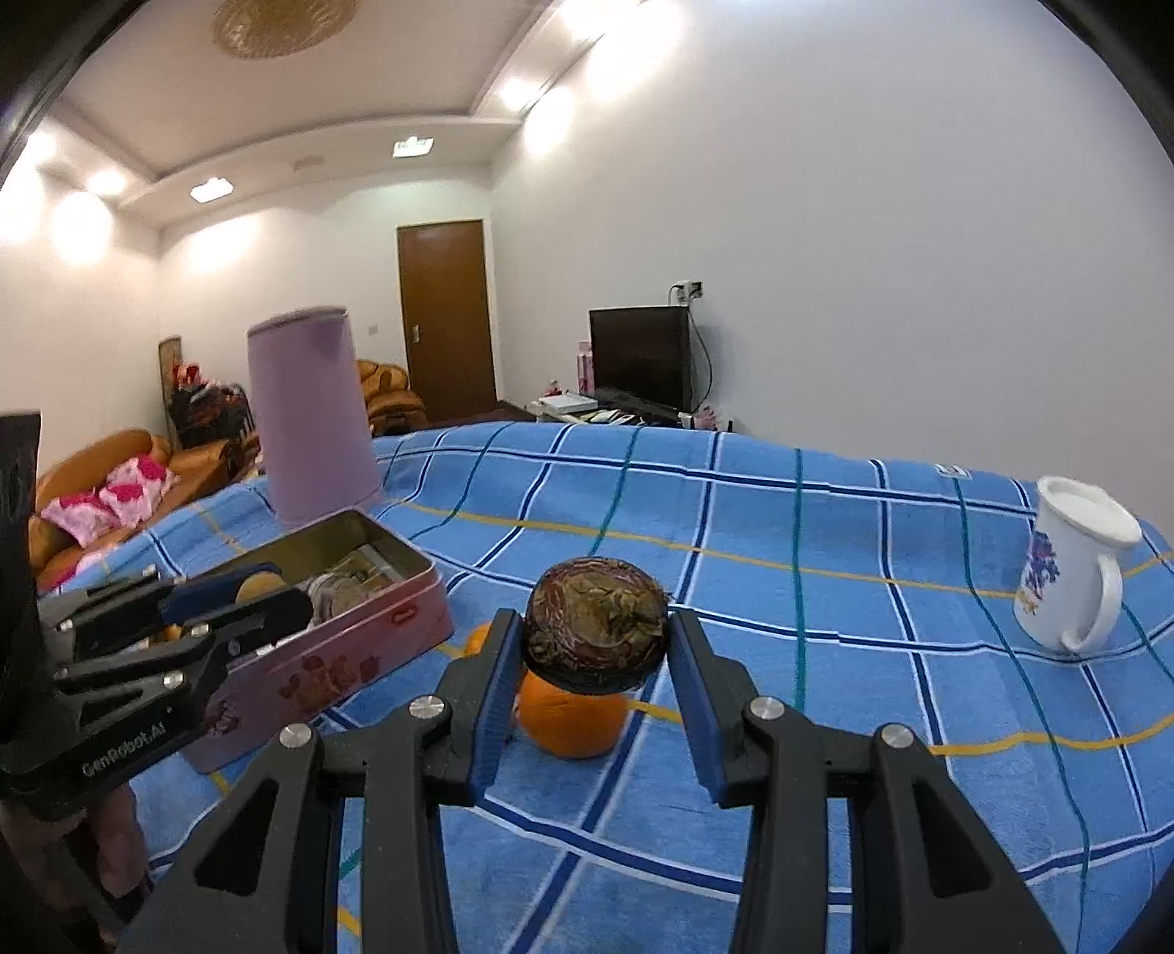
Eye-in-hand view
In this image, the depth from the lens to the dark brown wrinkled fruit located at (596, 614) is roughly 109 millimeters.
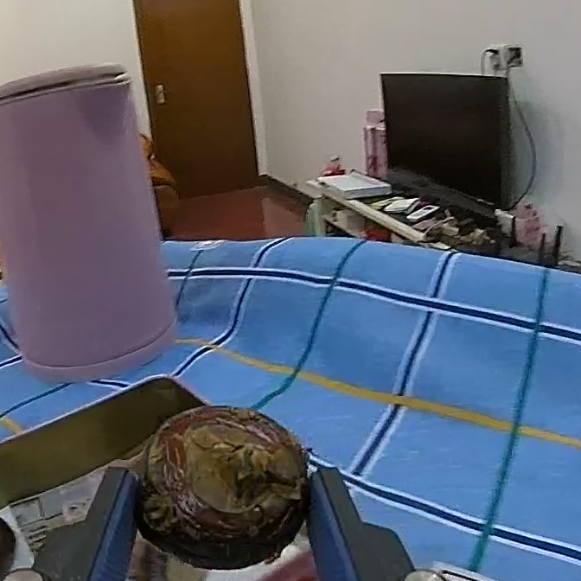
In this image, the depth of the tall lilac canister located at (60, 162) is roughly 331 millimeters.
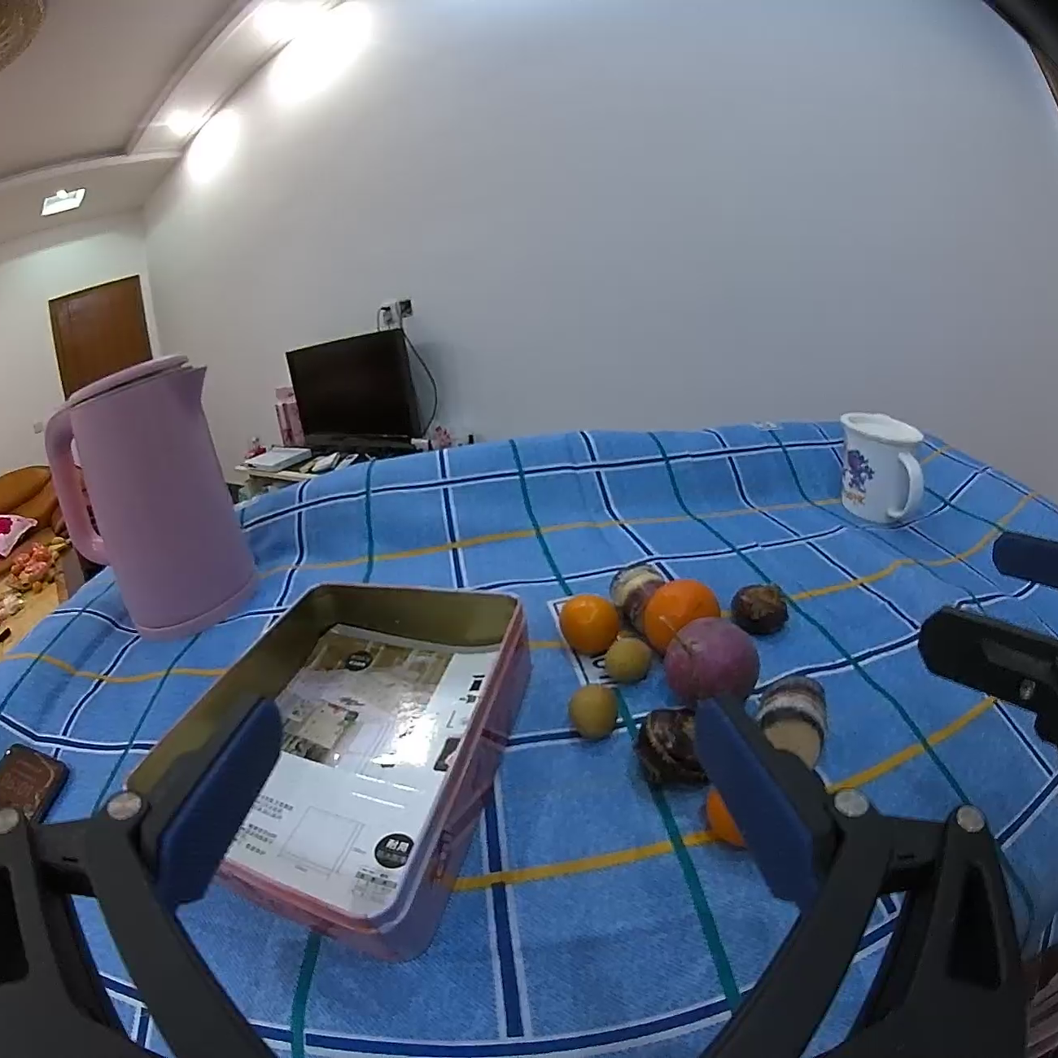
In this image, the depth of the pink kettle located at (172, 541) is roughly 349 millimeters.
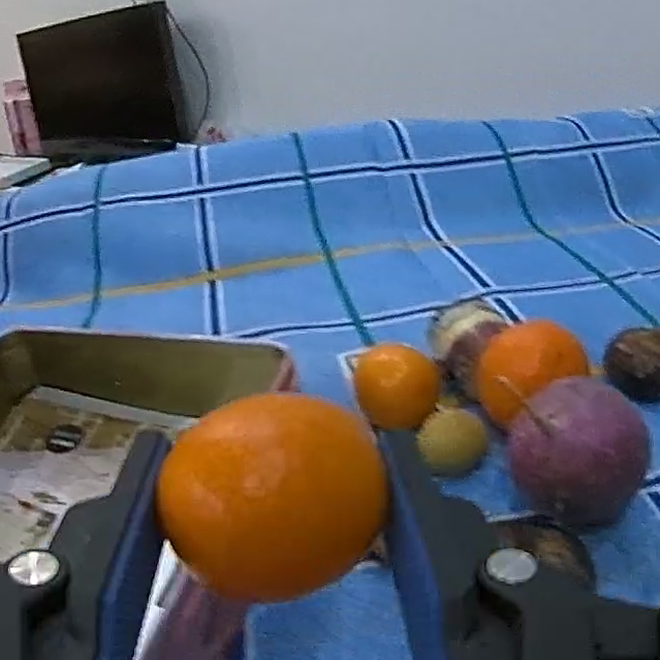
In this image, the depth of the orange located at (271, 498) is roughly 90 millimeters.
